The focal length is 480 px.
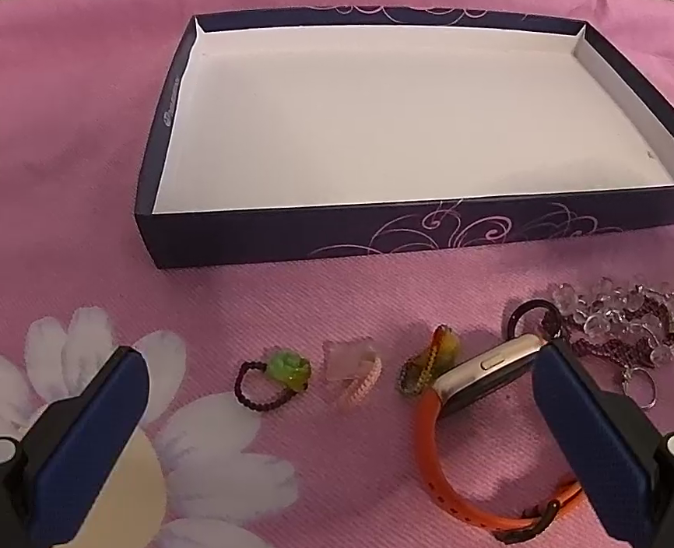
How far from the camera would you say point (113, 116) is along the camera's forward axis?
0.255m

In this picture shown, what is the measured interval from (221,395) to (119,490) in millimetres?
50

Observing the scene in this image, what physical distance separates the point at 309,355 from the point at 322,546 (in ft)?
0.224

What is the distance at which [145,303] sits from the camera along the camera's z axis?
17.9cm

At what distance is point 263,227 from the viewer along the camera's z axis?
0.176m

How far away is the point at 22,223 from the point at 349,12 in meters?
0.238

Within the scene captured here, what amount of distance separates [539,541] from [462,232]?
0.124m

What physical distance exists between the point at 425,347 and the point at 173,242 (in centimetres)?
10.2

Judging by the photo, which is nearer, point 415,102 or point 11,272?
point 11,272

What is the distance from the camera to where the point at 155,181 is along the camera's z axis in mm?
186

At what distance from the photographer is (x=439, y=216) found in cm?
18.1

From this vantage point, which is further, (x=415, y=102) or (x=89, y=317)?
(x=415, y=102)

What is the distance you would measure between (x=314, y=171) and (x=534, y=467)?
0.528ft

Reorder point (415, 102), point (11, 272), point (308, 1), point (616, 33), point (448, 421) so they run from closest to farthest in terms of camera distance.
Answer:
point (448, 421)
point (11, 272)
point (415, 102)
point (308, 1)
point (616, 33)

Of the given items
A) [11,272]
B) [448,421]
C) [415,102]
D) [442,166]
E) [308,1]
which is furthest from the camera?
[308,1]

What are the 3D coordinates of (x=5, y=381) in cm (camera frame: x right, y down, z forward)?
(-12.9, 4.6, 15.2)

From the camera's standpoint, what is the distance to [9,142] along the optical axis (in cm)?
24.0

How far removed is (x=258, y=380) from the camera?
0.535 feet

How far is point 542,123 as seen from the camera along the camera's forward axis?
0.258 metres

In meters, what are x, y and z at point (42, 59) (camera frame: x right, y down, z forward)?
(-0.247, -0.170, 0.313)

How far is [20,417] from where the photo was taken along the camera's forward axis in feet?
0.471

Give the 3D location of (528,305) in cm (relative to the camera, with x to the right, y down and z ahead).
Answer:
(7.5, 1.4, 17.8)

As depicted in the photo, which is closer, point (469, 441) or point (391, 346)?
point (469, 441)
